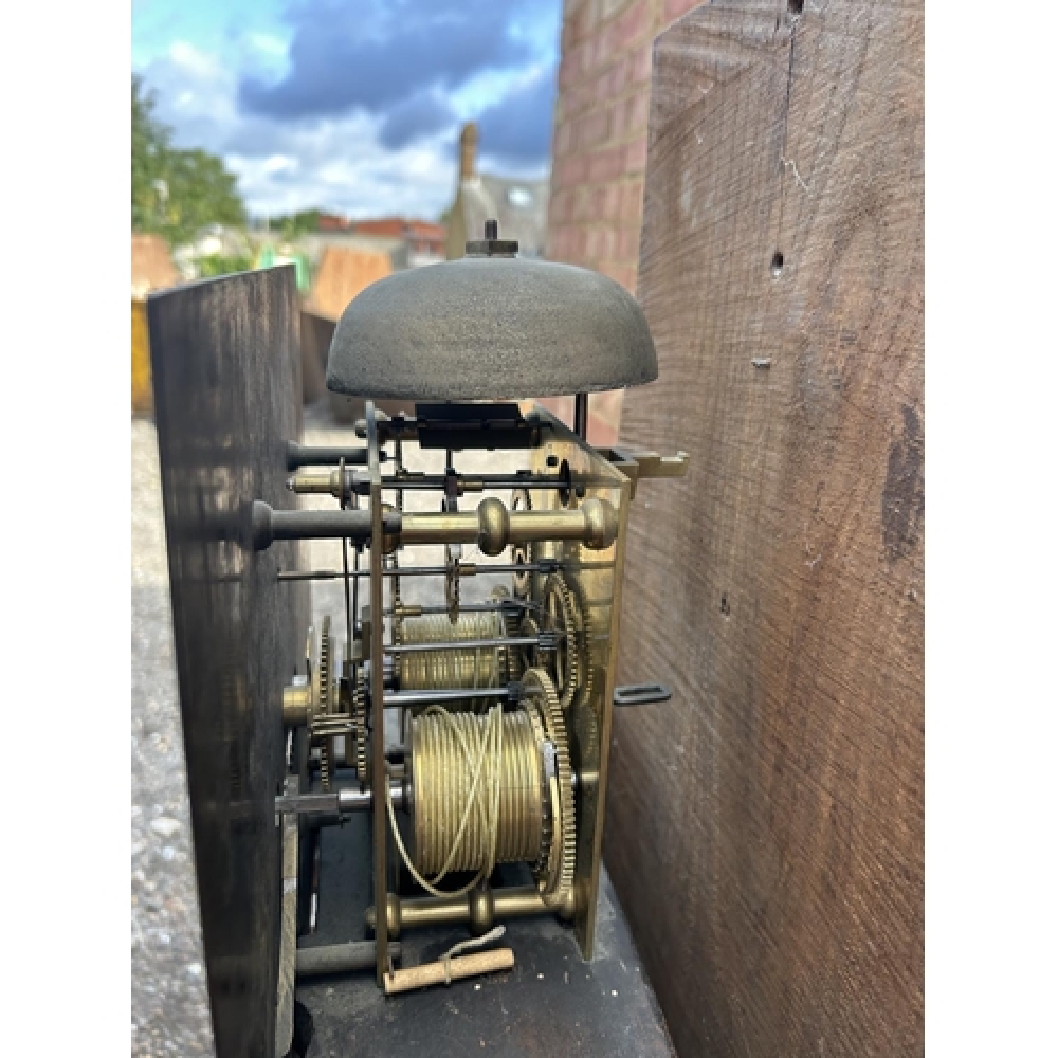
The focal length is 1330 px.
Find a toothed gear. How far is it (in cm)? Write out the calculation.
Location: (559, 794)
Edges: (542, 669), (561, 904)
Apparent size = √((561 − 542)² + (904 − 669)²) = 236 px
Real size ≈ 7.1 cm
Distance from the camera = focal length × real size / apparent size = 1330 × 7.1 / 236 = 40.0 cm
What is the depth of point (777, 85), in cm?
39.1
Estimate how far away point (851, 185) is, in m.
0.360
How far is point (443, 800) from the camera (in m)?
0.400
